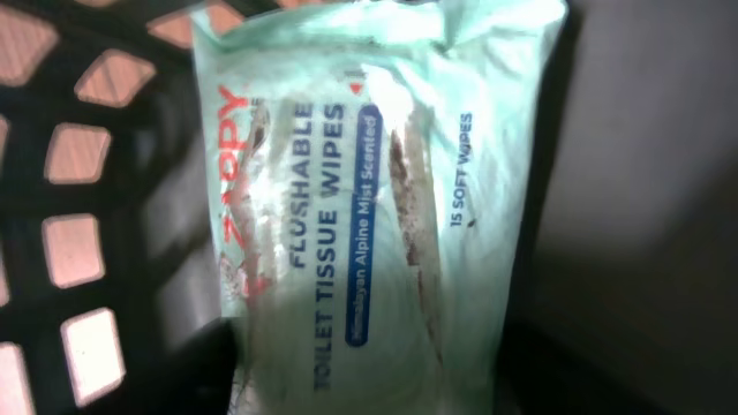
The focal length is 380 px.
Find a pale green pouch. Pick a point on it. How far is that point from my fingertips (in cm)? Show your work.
Where the fingertips would meet: at (368, 340), depth ≈ 9.5 cm
Pale green pouch: at (367, 97), depth ≈ 7.0 cm
Ahead = object depth − fingertip depth = 7.0 − 9.5 = -2.5 cm
Right of the fingertips ≈ 0.0 cm
Down from the fingertips ≈ -5.4 cm
Distance = √(ahead² + right² + down²) = √((-2.5)² + 0.0² + (-5.4)²) = 6.0 cm
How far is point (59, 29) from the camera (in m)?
0.08
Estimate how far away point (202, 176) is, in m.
0.12
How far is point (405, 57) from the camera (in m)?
0.07
